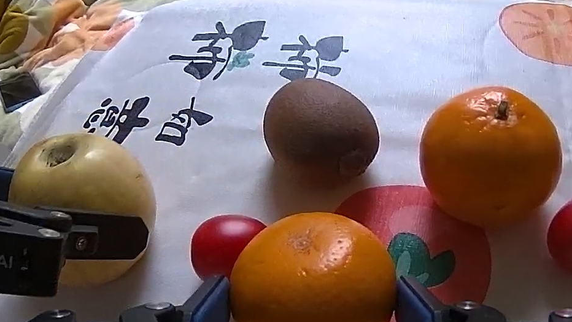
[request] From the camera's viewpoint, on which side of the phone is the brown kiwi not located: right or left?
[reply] Left.
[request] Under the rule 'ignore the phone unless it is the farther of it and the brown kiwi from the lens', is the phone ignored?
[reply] No.
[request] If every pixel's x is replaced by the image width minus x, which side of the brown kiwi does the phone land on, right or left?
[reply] Right.
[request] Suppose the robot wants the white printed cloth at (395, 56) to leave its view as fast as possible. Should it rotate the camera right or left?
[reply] Left.
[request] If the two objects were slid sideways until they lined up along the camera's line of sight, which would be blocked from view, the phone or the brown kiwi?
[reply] The phone.
